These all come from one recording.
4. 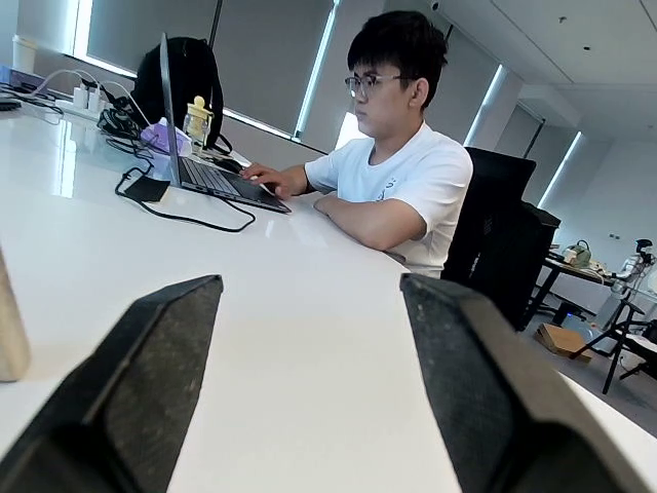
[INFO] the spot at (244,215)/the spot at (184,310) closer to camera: the spot at (184,310)
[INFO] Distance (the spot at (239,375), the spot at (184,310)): 0.130 metres
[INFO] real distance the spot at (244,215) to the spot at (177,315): 0.517 metres
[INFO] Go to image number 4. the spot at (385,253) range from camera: 0.732 metres
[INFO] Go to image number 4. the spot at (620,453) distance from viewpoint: 0.043 metres
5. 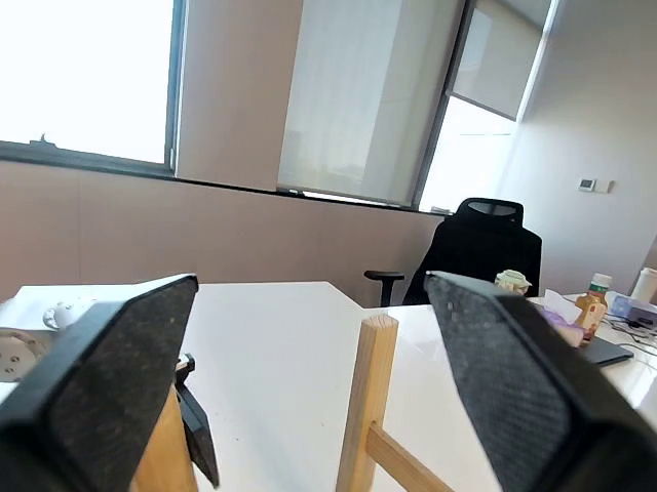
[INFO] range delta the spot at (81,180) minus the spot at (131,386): 1.086 metres
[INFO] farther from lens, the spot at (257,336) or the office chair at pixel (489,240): the office chair at pixel (489,240)
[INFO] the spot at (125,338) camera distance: 0.068 metres
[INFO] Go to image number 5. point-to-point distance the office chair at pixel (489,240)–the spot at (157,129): 1.591 metres
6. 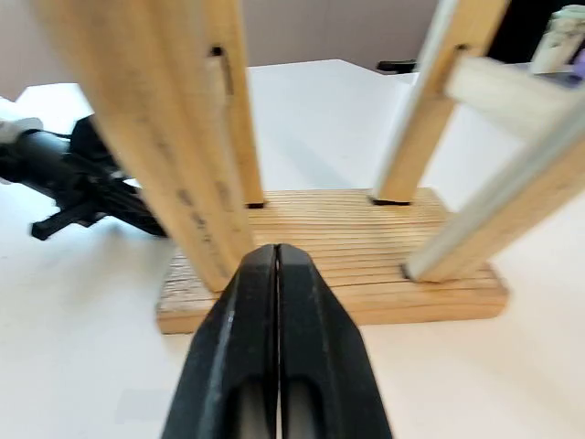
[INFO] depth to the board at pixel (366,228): 0.237 metres
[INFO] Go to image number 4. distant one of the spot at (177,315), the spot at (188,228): the spot at (188,228)
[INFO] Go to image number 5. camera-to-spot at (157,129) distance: 1.318 metres
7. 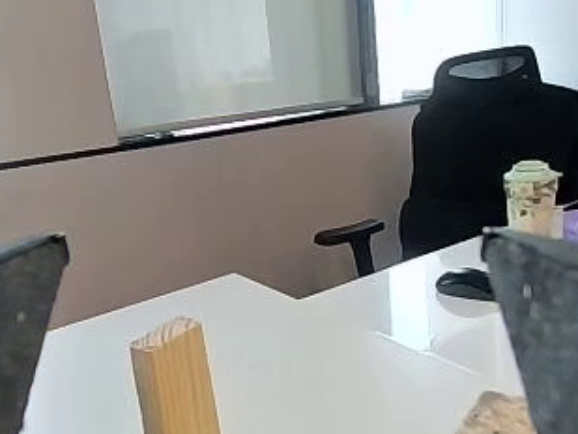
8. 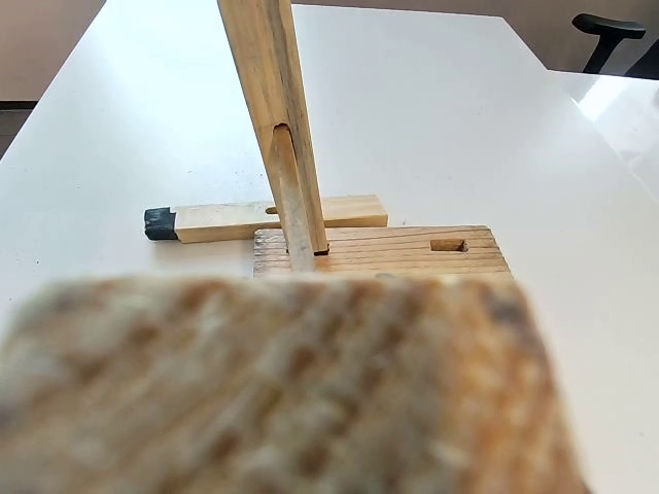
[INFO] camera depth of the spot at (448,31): 0.588 metres
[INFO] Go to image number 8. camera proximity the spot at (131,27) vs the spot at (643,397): the spot at (643,397)
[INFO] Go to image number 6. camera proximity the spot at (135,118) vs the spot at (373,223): the spot at (135,118)
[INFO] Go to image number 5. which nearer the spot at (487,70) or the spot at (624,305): the spot at (624,305)
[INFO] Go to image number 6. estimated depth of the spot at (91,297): 0.203 metres
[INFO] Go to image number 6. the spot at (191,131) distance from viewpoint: 0.101 metres
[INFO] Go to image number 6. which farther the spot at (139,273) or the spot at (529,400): the spot at (139,273)
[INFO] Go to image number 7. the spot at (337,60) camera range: 2.064 metres
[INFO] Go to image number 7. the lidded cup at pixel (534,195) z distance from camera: 0.986 metres
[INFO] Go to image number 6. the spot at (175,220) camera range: 0.129 metres
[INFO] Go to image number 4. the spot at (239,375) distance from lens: 0.192 metres
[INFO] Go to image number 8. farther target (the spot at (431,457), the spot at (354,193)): the spot at (354,193)
